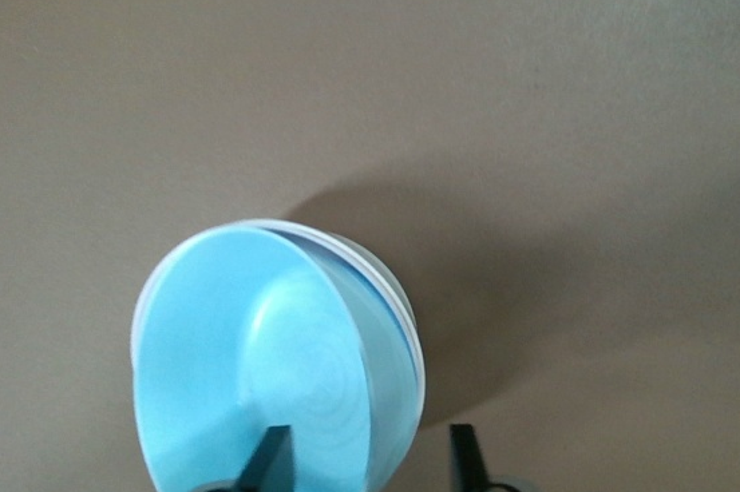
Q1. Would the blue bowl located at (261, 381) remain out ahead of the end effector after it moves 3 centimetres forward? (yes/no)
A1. Yes

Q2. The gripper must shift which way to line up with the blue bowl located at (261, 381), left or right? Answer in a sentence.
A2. With the gripper as reference, the blue bowl located at (261, 381) sits to the left.

